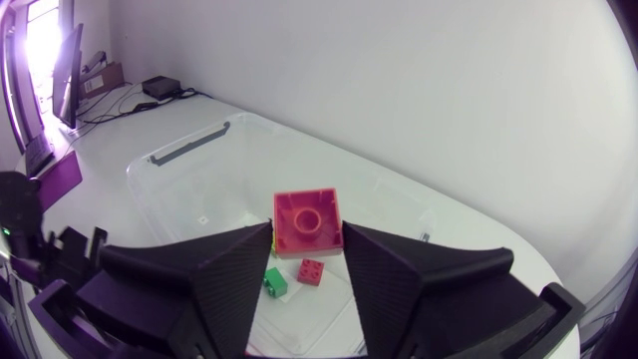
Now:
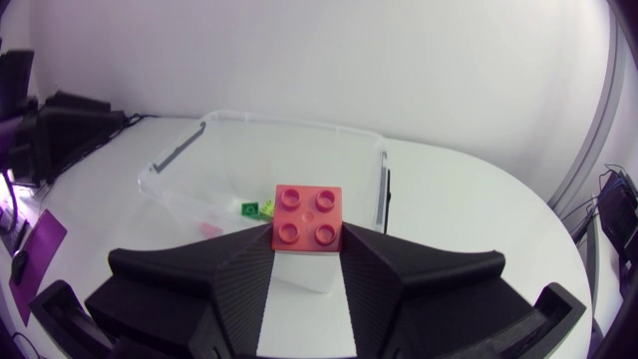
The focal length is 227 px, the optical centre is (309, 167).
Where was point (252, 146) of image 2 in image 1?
[275, 165]
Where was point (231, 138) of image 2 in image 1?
[256, 148]
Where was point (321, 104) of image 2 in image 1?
[378, 134]
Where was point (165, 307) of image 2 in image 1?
on the gripper
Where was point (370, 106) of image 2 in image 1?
[431, 151]
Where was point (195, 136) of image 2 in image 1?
[215, 135]
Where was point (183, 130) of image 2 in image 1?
[229, 119]
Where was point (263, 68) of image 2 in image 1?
[325, 77]
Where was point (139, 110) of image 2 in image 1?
[195, 85]
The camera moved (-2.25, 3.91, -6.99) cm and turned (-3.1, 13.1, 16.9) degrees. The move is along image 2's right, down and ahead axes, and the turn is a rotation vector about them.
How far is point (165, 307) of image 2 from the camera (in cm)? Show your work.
Match in image 1: it moves with the camera, so can't triangulate
Estimated depth ≈ 3.3 cm
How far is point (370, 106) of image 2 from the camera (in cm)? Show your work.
Match in image 1: (431, 151)
Lens distortion: too large to triangulate
Estimated depth ≈ 59.3 cm
